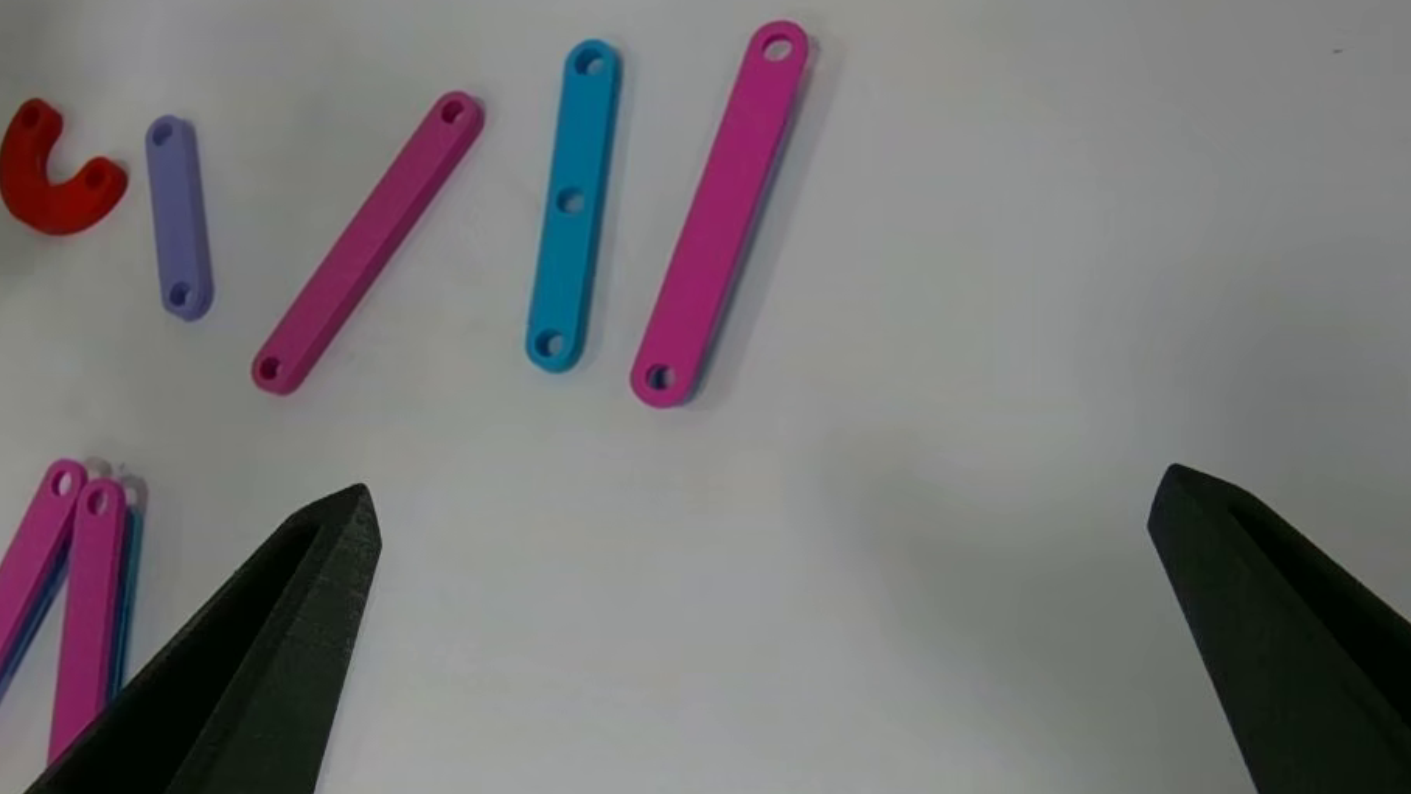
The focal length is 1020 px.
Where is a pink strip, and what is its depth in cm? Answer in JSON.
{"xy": [345, 274], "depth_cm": 35.9}
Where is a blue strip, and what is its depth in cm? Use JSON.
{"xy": [588, 111], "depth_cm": 34.3}
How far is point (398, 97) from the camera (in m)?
0.378
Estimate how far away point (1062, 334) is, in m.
0.293
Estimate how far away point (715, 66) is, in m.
0.341
